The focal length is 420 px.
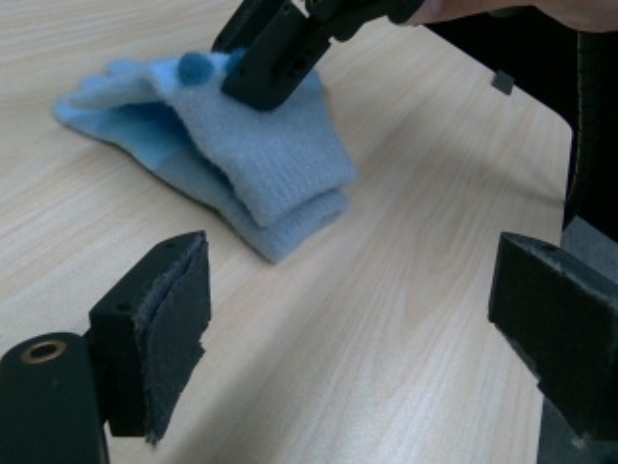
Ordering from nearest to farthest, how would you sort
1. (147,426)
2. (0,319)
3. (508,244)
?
(147,426) → (508,244) → (0,319)

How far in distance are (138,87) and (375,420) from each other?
0.500 ft

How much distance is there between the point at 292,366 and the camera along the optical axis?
0.15 meters

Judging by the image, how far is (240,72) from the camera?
154 mm

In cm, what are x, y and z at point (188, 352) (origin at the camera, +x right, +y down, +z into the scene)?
(-2.5, 2.5, 8.7)

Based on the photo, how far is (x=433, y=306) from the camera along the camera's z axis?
0.20m

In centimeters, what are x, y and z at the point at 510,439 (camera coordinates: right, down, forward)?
(8.0, 8.3, 16.4)

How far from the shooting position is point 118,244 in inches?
6.23

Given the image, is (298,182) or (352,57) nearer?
(298,182)

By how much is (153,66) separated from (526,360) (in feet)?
0.49

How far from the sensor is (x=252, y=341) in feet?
0.50

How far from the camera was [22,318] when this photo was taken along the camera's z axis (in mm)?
131

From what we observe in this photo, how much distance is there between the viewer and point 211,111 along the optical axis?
154 millimetres

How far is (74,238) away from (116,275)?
22 millimetres

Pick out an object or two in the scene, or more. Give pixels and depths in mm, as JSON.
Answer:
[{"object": "glove", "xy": [280, 163], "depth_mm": 167}]

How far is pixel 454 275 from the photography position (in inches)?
8.43

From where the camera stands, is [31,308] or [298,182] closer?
[31,308]
